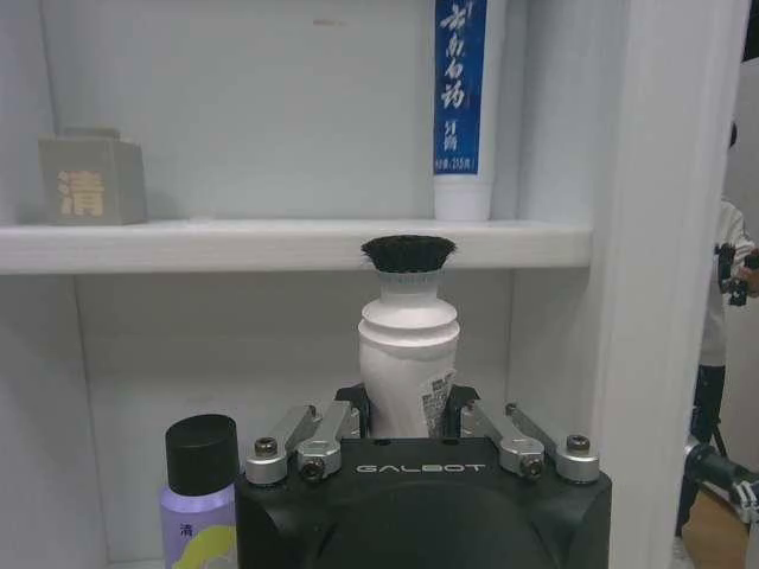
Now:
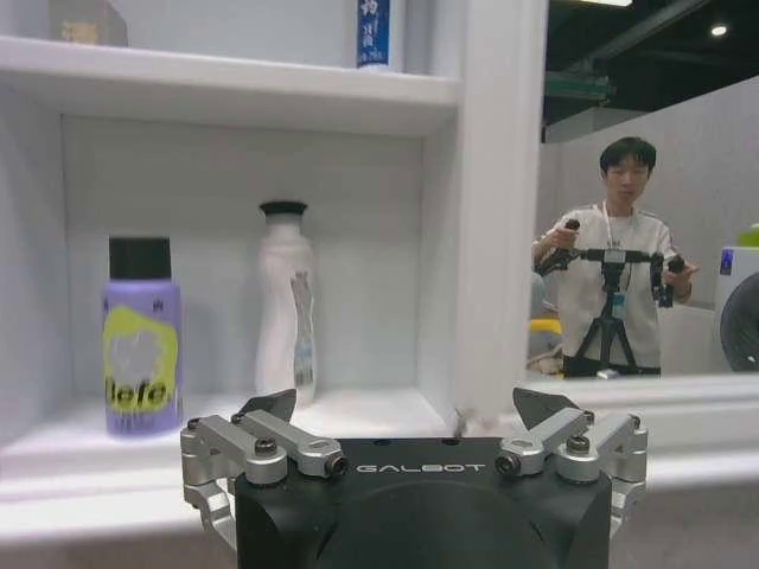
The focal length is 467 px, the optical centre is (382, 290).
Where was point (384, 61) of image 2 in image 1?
[473, 170]
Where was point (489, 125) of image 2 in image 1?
[638, 303]
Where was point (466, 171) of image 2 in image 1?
[604, 365]
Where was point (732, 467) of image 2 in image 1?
out of view
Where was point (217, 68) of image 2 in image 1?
[260, 245]
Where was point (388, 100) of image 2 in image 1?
[493, 265]
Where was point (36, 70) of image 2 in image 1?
[24, 273]
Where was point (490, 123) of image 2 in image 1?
[640, 301]
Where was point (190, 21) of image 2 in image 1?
[219, 126]
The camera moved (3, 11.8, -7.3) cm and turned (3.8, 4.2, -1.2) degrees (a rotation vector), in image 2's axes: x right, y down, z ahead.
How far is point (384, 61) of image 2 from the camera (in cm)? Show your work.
Same point in image 1: (473, 170)
Lens distortion: small
Corrected for the turn = (473, 170) rotated by (-3.8, -4.2, 1.2) degrees = (439, 205)
Disparity in y = 205 − 61 = 144 px
Pixels from centre = 205 − 290 = -85 px
Depth = (focal length × move down − pixels from centre × move ahead) ÷ disparity = (467 × 11.8 − (-85) × (-7.3)) ÷ 144 = (5510.6 − 620.5) ÷ 144 = 4890.1 ÷ 144 = 34.0 cm
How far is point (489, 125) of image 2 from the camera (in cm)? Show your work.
Same point in image 1: (638, 303)
Lens distortion: small
Corrected for the turn = (638, 303) rotated by (-3.8, -4.2, 1.2) degrees = (595, 338)
Disparity in y = 338 − 125 = 213 px
Pixels from centre = 338 − 290 = 48 px
Depth = (focal length × move down − pixels from centre × move ahead) ÷ disparity = (467 × 11.8 − 48 × (-7.3)) ÷ 213 = (5510.6 − (-350.4)) ÷ 213 = 5861 ÷ 213 = 27.5 cm
